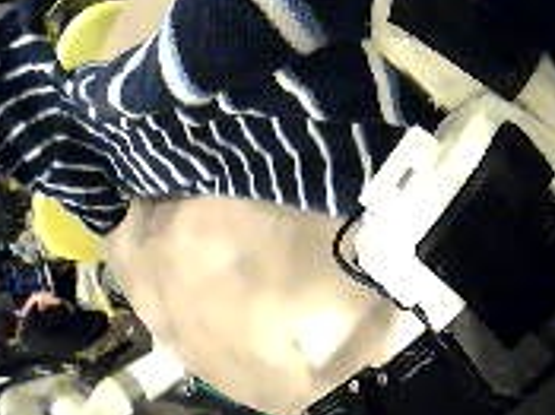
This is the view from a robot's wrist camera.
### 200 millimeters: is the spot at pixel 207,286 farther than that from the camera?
yes

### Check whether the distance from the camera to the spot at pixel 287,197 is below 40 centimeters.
yes

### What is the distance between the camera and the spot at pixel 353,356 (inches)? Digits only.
8.6

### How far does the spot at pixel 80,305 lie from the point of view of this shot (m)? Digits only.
1.151

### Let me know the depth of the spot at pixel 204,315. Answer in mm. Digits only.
324

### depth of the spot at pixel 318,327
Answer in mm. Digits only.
238

